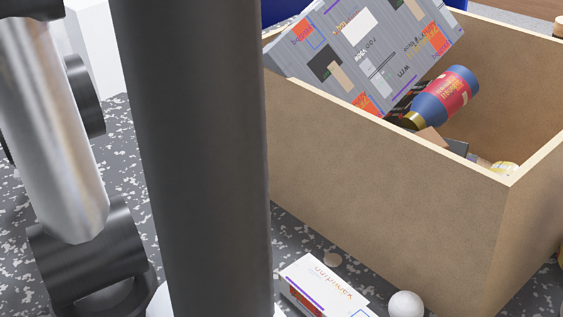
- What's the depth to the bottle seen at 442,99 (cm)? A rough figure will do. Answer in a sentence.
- The range from the camera to the bottle seen at 442,99 is 70 cm.
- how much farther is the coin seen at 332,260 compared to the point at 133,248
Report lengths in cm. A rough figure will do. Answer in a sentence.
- The distance from the camera to the coin seen at 332,260 exceeds that to the point at 133,248 by 12 cm.
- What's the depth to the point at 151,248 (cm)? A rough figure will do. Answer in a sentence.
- The estimated depth of the point at 151,248 from the camera is 76 cm.
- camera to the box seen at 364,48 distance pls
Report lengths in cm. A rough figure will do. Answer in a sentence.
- Seen from the camera, the box seen at 364,48 lies at a depth of 70 cm.
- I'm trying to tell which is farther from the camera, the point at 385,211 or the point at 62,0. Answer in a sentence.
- For the point at 385,211 versus the point at 62,0, the deeper object is the point at 385,211.
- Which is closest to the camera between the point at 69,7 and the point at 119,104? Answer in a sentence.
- Of the point at 69,7 and the point at 119,104, nearest the camera position is the point at 119,104.
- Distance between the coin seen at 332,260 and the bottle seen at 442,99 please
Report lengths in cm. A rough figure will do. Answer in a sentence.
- The vector from the coin seen at 332,260 to the bottle seen at 442,99 has a length of 25 cm.
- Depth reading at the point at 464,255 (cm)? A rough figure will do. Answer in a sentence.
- The distance from the camera to the point at 464,255 is 57 cm.
